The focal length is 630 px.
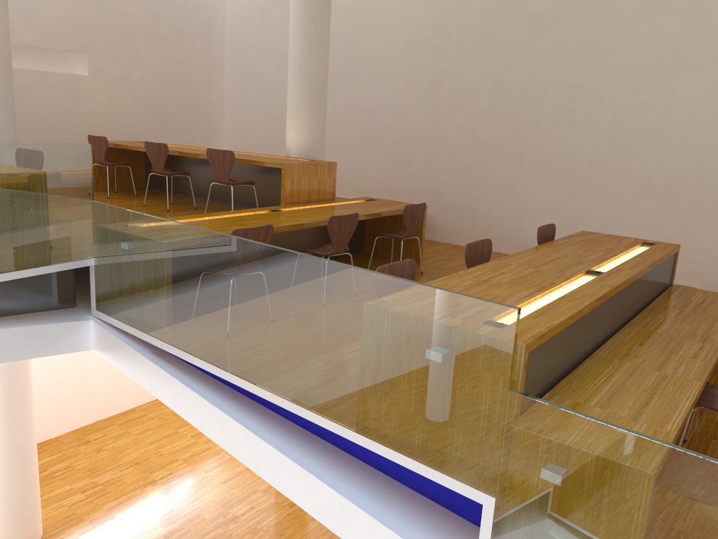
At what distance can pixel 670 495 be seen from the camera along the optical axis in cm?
202

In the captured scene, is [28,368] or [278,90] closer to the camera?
[28,368]

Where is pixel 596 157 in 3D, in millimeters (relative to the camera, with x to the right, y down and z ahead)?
(2475, -1165, 6566)

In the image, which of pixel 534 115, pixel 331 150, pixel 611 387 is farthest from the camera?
pixel 331 150

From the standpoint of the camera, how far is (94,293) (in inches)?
173

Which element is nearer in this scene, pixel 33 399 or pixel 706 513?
pixel 706 513

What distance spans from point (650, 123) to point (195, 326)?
16.2 feet

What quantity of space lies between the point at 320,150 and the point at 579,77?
2.80 m

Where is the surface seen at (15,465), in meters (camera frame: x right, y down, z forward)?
(-3.30, 1.88, 6.05)

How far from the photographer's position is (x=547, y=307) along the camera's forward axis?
116 inches

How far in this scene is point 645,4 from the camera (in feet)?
20.0

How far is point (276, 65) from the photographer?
8954 mm

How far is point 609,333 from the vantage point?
11.7ft

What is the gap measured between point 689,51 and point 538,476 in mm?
5184

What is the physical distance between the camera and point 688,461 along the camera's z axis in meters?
1.97

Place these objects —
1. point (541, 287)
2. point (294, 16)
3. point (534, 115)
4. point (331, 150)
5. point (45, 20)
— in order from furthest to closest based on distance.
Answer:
point (331, 150) > point (45, 20) > point (534, 115) > point (294, 16) > point (541, 287)

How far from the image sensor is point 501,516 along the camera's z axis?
2454mm

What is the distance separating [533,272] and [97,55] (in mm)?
6646

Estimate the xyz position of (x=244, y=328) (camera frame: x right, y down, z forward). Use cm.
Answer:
(-61, 31, 335)

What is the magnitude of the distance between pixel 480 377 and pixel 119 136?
732 cm

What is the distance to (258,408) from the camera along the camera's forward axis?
11.8 ft

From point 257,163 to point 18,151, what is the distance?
8.06ft
